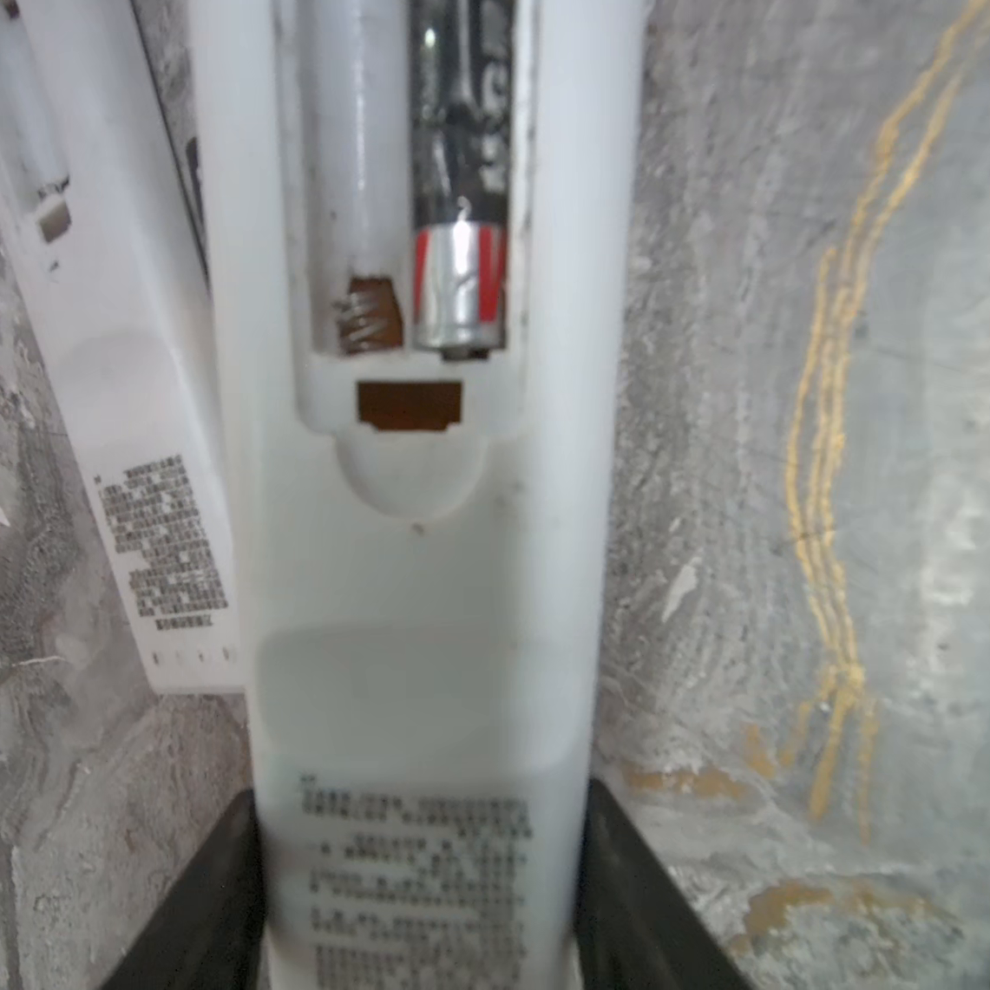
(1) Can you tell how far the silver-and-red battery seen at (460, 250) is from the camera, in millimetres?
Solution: The camera is 65 mm from the silver-and-red battery seen at (460, 250).
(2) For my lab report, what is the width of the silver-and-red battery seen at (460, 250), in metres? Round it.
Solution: roughly 0.01 m
